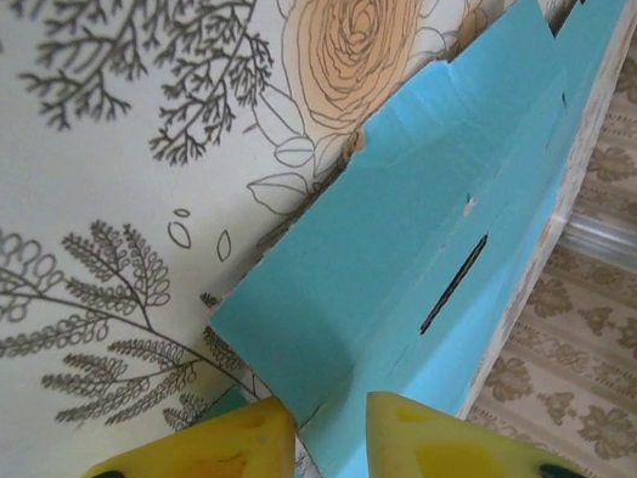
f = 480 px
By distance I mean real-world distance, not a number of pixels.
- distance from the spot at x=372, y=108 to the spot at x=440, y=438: 6.5 cm
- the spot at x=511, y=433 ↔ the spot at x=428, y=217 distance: 62.8 cm
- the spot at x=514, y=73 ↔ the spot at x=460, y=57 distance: 2.4 cm
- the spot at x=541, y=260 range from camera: 60.5 cm
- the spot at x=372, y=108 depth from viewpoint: 10.0 cm
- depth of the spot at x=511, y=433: 62.4 cm
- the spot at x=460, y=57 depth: 11.5 cm
